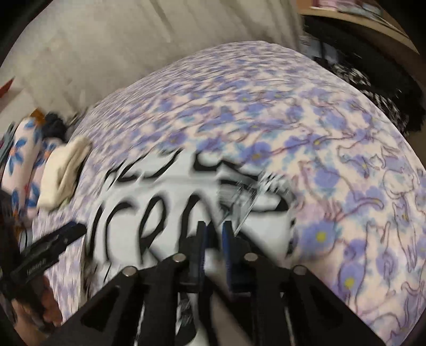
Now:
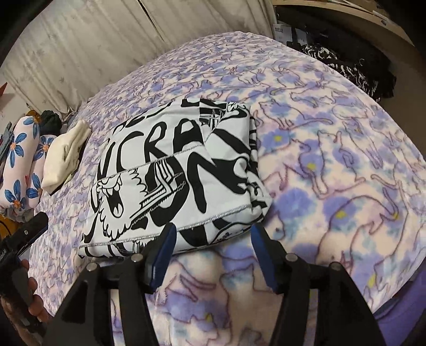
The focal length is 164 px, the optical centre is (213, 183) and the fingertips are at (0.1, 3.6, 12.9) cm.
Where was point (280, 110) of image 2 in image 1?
[327, 182]
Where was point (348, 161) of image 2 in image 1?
[388, 269]
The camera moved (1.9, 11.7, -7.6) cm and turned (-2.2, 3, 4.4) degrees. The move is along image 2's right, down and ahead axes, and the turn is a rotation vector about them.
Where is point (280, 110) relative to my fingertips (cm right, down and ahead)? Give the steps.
In image 1: (327, 182)
Lens distortion: too large to triangulate
Depth ~ 26.9 cm
Right of the camera ~ 12.7 cm
Down from the camera ~ -13.8 cm
Offset = (right, down, depth) - fingertips = (12.7, -13.8, 26.9) - (0.1, 3.6, 12.9) = (12.6, -17.4, 14.0) cm
Would closing now pinch that exact spot? no
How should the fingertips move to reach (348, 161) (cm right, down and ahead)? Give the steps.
In image 1: (388, 269)
Lens distortion: too large to triangulate
Depth ~ 17.4 cm
Right of the camera ~ 19.5 cm
Down from the camera ~ -3.2 cm
Offset = (right, down, depth) - fingertips = (19.5, -3.2, 17.4) - (0.1, 3.6, 12.9) = (19.4, -6.8, 4.5) cm
Would closing now pinch that exact spot? no
